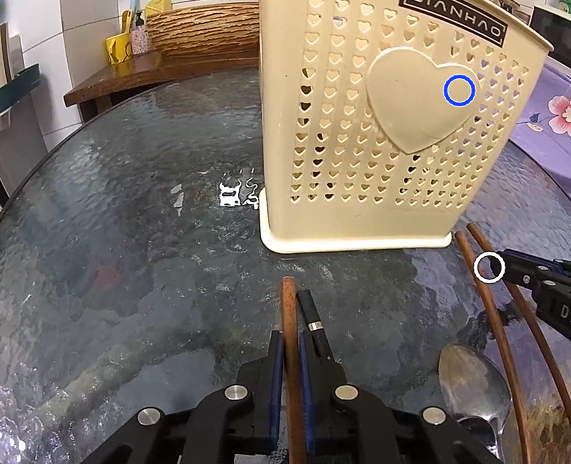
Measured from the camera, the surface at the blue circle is 9.5 centimetres away.
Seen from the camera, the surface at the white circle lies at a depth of 17.1 centimetres.
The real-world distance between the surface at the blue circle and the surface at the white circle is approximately 13.9 centimetres.
